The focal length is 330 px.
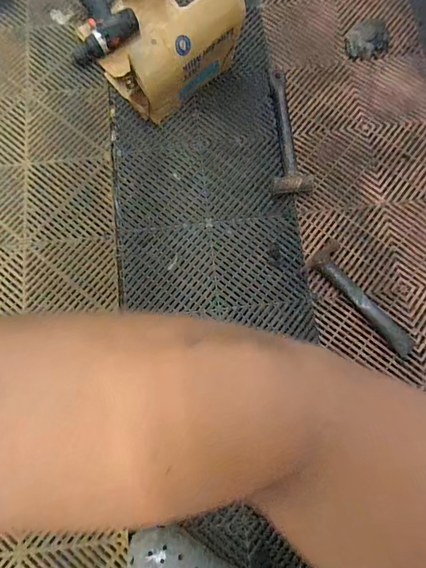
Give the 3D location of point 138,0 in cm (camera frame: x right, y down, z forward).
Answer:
(-18.5, -70.7, 83.0)

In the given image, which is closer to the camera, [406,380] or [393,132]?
[406,380]

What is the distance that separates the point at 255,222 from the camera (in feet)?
2.467

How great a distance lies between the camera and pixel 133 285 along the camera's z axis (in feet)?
2.369

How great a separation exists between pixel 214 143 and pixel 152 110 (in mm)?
160

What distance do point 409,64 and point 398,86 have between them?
0.068 meters

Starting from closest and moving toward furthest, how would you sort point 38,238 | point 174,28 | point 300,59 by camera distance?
point 174,28
point 38,238
point 300,59

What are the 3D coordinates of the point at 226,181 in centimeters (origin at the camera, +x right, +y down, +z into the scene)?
(3.2, -23.9, 77.4)

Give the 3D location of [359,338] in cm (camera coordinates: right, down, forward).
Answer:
(30.8, 11.5, 69.8)

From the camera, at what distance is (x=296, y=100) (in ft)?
2.691

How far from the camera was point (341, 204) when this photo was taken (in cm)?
75.9

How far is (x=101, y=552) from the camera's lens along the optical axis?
1.970ft

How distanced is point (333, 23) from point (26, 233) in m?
0.928

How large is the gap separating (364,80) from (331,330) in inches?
25.01

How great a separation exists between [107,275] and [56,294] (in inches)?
4.45

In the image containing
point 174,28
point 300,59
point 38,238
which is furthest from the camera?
point 300,59

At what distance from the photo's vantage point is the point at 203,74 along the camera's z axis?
80.9 centimetres

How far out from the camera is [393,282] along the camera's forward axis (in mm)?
722

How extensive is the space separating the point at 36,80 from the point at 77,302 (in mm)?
570

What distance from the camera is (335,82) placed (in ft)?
2.727

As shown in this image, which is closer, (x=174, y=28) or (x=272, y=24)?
(x=174, y=28)

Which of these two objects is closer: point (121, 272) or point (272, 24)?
point (121, 272)

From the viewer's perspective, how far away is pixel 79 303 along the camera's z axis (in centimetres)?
71.1
